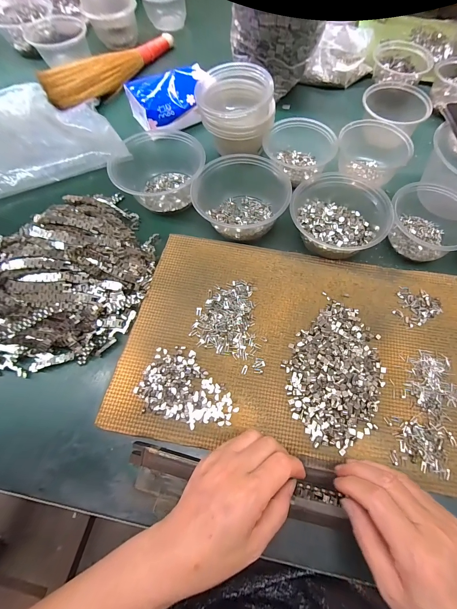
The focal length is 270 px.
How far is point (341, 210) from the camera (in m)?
0.357
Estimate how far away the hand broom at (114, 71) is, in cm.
53.3
